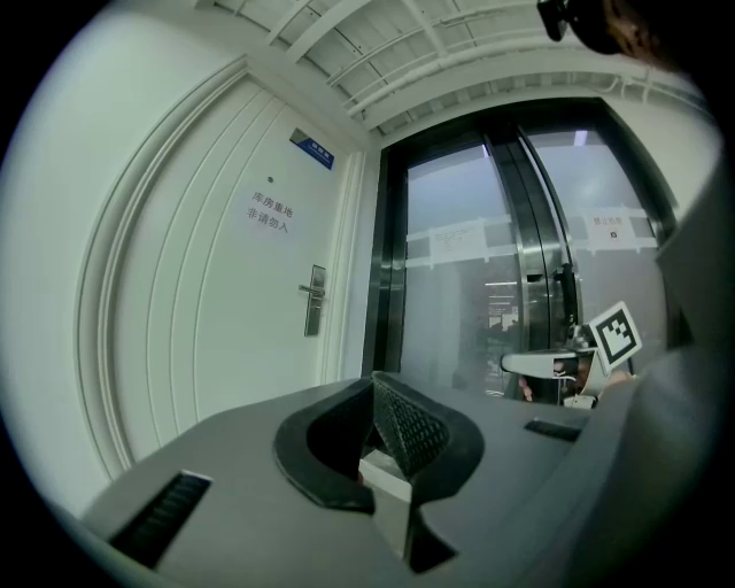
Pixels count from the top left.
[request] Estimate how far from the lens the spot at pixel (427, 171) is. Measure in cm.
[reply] 113.1
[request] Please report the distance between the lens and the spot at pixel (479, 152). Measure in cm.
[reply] 90.1
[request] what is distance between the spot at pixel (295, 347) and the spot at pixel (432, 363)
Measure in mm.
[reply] 714
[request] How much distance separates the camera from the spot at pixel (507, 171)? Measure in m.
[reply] 0.773
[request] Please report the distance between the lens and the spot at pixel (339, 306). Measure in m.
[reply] 0.861
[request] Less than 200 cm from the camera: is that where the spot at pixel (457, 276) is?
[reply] Yes.
